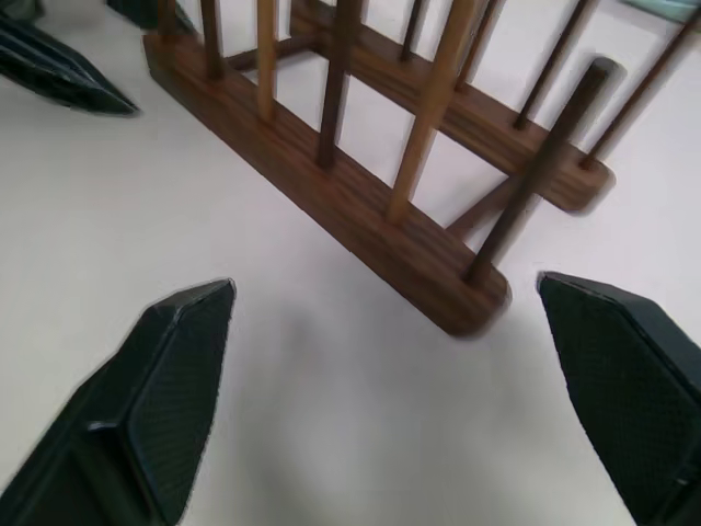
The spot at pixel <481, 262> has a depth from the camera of fourteen centimetres.
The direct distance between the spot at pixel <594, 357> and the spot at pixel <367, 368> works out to seven centimetres.
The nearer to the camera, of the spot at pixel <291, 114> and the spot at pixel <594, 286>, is the spot at pixel <594, 286>.
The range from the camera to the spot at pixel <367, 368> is fourteen centimetres.
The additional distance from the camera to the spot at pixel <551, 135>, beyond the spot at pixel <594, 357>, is three centimetres.
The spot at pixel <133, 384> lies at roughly six centimetres from the camera.
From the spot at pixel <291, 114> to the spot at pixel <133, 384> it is sixteen centimetres.
